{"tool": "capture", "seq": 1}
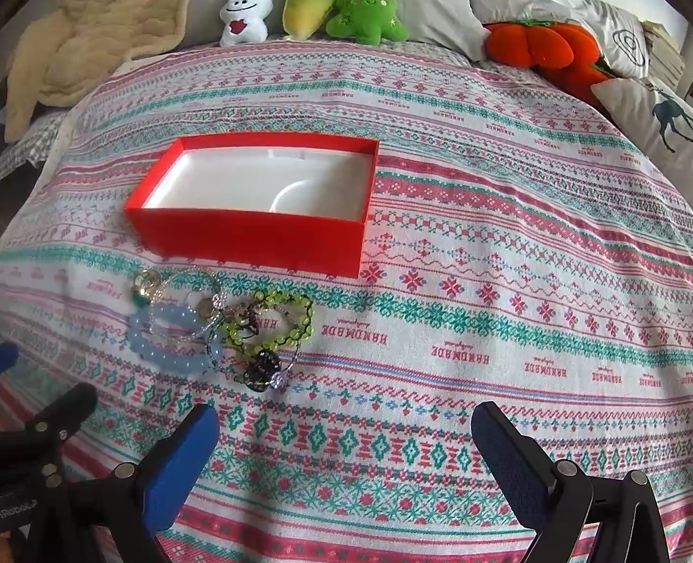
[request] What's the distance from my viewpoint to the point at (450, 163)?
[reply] 27.4 cm
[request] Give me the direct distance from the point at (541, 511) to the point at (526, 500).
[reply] 0.8 cm
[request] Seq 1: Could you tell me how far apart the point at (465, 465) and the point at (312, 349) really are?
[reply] 12.1 cm
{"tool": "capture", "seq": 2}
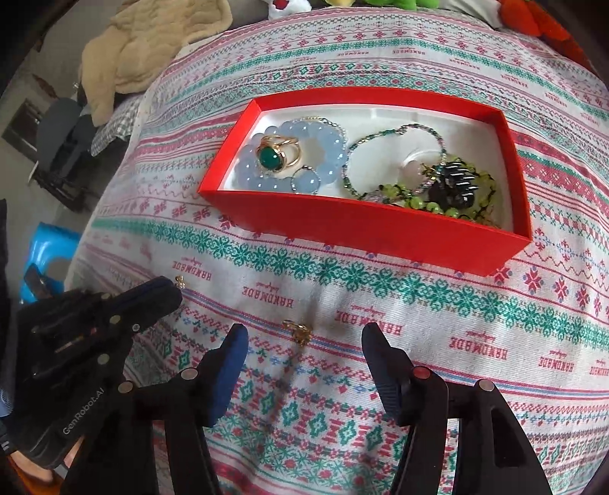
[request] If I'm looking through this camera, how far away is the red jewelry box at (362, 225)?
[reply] 11.2 cm
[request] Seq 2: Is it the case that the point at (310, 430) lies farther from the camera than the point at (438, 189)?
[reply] yes
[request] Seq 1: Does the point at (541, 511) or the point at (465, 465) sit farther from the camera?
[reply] the point at (465, 465)
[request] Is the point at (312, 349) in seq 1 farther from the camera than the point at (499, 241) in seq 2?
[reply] yes
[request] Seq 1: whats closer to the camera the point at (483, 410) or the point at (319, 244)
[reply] the point at (483, 410)
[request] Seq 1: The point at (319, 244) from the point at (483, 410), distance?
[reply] 13.6 cm
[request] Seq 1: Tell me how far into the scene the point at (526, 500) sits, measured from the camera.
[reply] 5.5 cm
